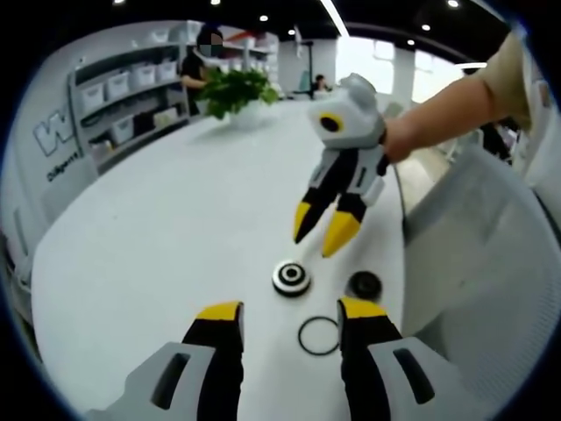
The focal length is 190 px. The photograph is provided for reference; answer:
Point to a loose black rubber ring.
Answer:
(317,336)

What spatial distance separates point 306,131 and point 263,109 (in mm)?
712

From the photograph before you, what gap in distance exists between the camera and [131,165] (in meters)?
0.579

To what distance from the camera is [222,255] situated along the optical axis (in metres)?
0.240

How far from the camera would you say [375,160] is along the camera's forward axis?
172 millimetres

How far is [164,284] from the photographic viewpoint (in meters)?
0.200

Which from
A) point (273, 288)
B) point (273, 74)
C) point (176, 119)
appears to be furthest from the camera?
point (273, 74)

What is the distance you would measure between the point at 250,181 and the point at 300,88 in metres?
1.772

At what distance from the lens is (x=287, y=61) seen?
354.9 cm

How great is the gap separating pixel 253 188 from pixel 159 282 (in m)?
0.247

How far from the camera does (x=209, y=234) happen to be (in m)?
0.271

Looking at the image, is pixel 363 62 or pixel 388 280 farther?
pixel 363 62

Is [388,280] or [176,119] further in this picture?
[176,119]

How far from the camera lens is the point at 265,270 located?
22.3cm

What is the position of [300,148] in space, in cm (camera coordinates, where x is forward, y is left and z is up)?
(52.3, -3.7, 19.5)

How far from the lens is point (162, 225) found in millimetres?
287

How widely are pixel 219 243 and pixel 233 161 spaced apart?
0.943 feet

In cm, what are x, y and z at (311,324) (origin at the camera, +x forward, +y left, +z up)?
(17.0, -2.5, -11.3)
